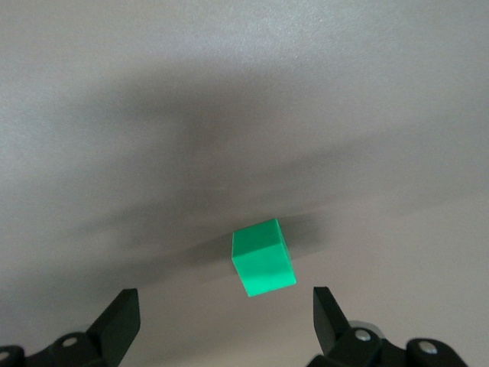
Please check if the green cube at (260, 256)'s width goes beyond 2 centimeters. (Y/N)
Y
